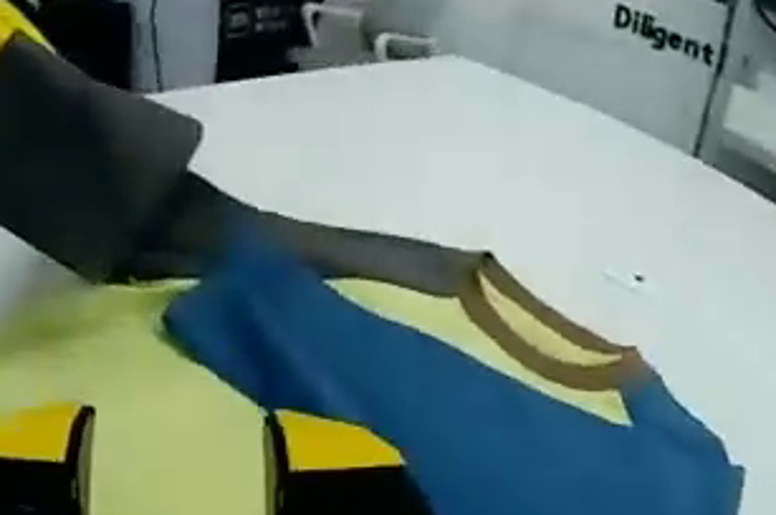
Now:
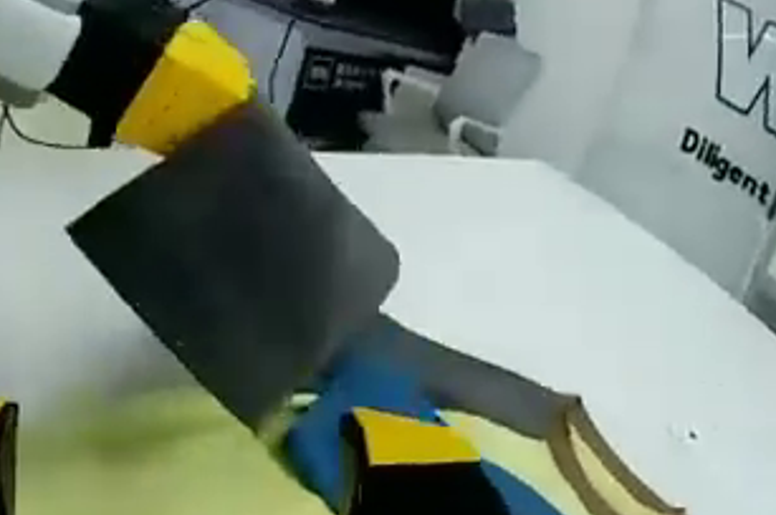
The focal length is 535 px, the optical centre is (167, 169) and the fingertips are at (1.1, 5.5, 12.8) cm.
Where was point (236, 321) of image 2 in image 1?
[66, 206]
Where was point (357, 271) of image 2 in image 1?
[138, 139]
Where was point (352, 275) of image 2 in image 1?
[134, 143]
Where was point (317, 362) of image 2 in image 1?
[134, 226]
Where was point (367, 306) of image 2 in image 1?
[163, 168]
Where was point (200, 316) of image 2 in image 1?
[45, 214]
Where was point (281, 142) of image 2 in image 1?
[46, 62]
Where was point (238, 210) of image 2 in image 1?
[36, 121]
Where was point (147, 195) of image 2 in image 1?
out of view
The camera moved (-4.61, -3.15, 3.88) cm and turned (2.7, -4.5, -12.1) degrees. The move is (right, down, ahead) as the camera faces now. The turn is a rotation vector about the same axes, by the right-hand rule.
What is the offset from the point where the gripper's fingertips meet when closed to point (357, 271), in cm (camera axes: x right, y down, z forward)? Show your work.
Same point in image 1: (138, 139)
Lens distortion: small
Without the rotation = (138, 139) rotated by (-2.7, 4.5, 12.1) degrees = (184, 163)
Parallax in x = 184 - 357 = -173 px
Pixels from centre = 184 - 167 = 17 px
Depth = (focal length × move right - pixels from centre × move ahead) / parallax = (535 × (-4.61) - 17 × 3.88) / (-173) = (-2466.35 - 65.96) / (-173) = -2532.31 / (-173) = 14.6 cm
Right of the camera ≈ 5.5 cm
Down from the camera ≈ 3.0 cm
From the fingertips = (right, down, depth) - fingertips = (5.5, 3.0, 14.6) - (1.1, 5.5, 12.8) = (4.4, -2.5, 1.8) cm
Between the fingers? no
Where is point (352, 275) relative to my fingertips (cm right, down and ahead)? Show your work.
Same point in image 1: (134, 143)
Lens distortion: small
Without the rotation = (134, 143) rotated by (-2.7, 4.5, 12.1) degrees = (179, 166)
Parallax in x = 179 - 352 = -173 px
Pixels from centre = 179 - 167 = 12 px
Depth = (focal length × move right - pixels from centre × move ahead) / parallax = (535 × (-4.61) - 12 × 3.88) / (-173) = (-2466.35 - 46.56) / (-173) = -2512.91 / (-173) = 14.5 cm
Right of the camera ≈ 5.4 cm
Down from the camera ≈ 3.1 cm
From the fingertips = (right, down, depth) - fingertips = (5.4, 3.1, 14.5) - (1.1, 5.5, 12.8) = (4.3, -2.4, 1.7) cm
Between the fingers? no
